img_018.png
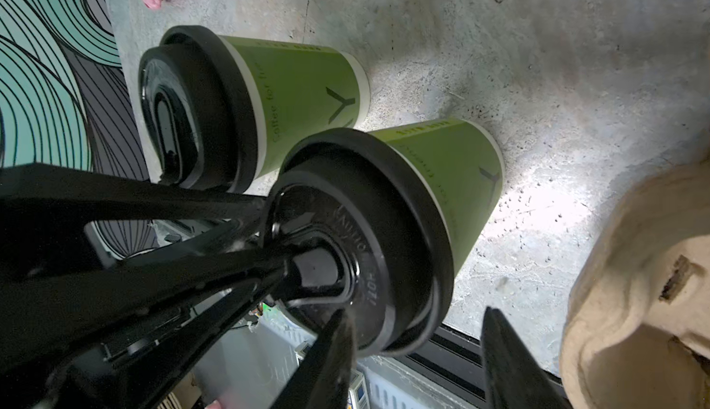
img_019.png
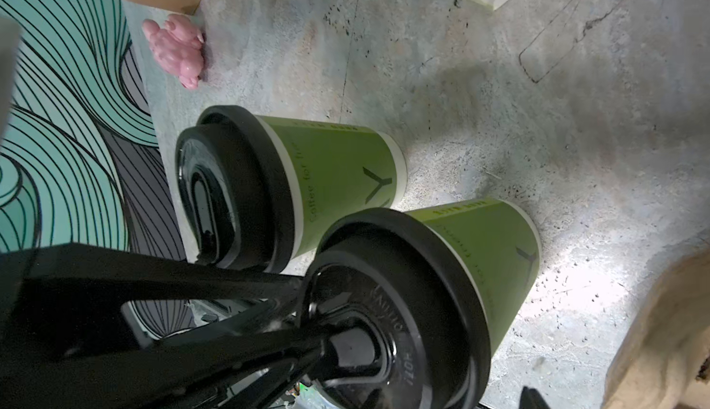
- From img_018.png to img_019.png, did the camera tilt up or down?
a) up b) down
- a
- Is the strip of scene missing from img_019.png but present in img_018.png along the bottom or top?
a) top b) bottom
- b
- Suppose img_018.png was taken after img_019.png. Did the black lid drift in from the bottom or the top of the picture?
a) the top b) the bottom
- b
